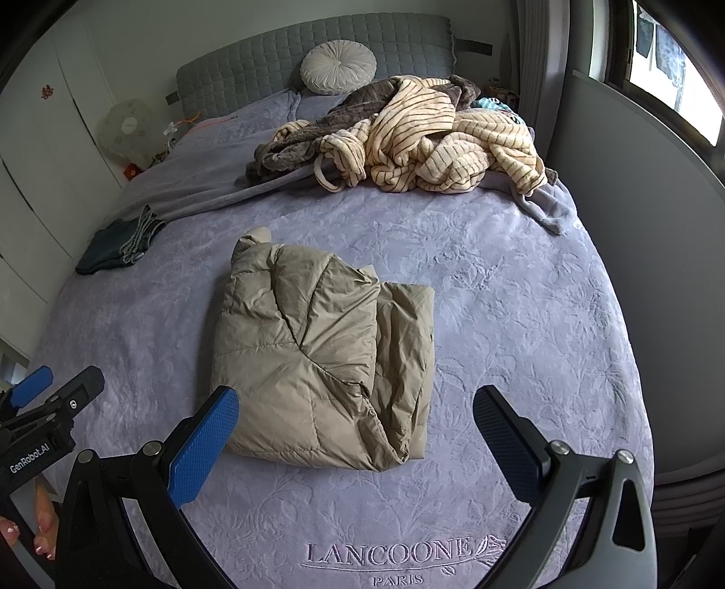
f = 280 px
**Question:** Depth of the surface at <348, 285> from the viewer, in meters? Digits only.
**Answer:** 0.316

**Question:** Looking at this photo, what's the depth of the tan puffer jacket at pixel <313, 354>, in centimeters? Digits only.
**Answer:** 29.1

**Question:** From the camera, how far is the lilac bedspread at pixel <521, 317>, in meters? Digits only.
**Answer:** 0.381

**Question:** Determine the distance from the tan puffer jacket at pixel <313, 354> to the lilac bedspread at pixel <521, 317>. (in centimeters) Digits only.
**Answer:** 31.9

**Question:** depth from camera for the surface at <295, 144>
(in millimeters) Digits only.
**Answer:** 547

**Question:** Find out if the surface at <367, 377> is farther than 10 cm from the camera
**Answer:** yes

